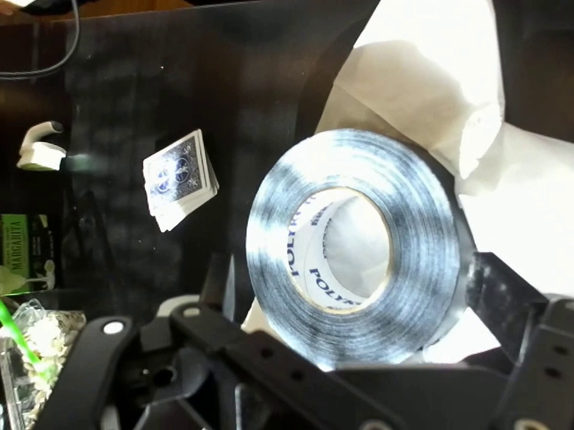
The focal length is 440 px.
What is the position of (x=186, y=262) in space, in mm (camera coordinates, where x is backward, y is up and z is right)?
(-452, -50, -104)

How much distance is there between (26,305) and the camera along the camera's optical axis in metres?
0.533

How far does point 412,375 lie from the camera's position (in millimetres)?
94

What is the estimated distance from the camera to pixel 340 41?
0.339 metres

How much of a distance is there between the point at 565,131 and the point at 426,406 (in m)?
0.221

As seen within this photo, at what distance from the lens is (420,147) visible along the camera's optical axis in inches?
11.17

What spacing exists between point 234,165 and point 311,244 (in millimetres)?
124

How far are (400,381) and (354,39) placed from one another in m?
0.293

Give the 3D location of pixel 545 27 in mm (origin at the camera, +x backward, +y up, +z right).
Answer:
(-253, 106, 145)

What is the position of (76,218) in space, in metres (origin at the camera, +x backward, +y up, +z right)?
(-0.597, -0.005, -0.292)

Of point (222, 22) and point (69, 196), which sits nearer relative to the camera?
point (222, 22)

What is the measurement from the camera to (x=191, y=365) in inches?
4.37

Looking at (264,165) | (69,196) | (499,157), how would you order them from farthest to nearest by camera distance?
(69,196) → (264,165) → (499,157)

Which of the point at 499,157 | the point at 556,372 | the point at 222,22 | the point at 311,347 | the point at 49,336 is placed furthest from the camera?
the point at 49,336

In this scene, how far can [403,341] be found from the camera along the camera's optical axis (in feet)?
0.835

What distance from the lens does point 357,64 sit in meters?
0.313

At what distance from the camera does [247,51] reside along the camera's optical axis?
1.311 feet

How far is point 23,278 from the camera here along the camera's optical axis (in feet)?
1.936

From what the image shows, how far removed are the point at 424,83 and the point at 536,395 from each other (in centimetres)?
24.1

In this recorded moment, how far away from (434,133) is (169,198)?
274mm

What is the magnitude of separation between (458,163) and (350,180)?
0.206 ft

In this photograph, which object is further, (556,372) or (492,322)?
(492,322)

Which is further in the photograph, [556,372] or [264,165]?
[264,165]
